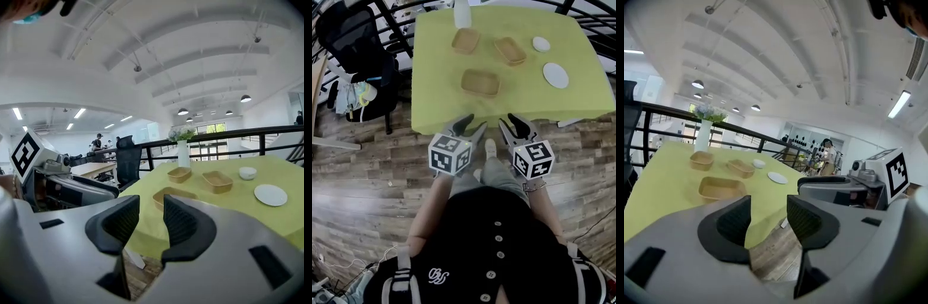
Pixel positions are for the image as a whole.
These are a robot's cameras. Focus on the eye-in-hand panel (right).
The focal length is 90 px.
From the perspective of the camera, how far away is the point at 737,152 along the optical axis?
883 millimetres

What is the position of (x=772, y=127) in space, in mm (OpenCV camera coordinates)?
(-200, -1539, 5598)

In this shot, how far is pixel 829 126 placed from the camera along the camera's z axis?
3664 mm

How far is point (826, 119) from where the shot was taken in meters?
3.76

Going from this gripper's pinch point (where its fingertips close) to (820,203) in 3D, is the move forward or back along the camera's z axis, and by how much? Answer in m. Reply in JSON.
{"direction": "back", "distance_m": 0.038}

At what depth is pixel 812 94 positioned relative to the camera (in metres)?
3.71

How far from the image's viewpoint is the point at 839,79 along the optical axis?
2184 millimetres

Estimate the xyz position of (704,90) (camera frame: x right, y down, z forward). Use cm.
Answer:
(-445.5, -391.9, 399.0)

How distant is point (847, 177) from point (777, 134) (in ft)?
17.67

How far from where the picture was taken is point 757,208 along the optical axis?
302mm

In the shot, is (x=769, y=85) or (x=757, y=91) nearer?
(x=769, y=85)

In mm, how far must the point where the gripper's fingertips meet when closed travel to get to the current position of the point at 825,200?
81

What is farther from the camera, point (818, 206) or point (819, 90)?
point (819, 90)

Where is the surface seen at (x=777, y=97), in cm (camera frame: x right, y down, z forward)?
(8.9, -341.4, 505.5)

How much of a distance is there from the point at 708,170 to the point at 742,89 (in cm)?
583.3

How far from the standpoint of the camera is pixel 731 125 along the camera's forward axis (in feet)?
3.06

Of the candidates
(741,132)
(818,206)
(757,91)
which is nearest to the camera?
(818,206)

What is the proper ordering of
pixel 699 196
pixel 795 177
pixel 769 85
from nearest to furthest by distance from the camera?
pixel 699 196 → pixel 795 177 → pixel 769 85

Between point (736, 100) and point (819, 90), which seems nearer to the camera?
point (819, 90)

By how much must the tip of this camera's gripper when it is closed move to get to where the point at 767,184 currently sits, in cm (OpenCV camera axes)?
(-4.9, 13.7, 38.3)

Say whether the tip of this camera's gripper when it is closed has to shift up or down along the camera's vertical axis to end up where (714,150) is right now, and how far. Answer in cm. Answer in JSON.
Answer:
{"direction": "up", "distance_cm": 7.1}

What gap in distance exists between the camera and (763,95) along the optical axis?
5107 millimetres

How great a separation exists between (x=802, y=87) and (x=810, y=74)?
997 millimetres

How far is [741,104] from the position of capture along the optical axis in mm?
5921

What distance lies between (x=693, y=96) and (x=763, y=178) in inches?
281.65

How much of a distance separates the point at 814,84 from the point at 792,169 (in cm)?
373.0

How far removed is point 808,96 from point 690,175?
5.13 m
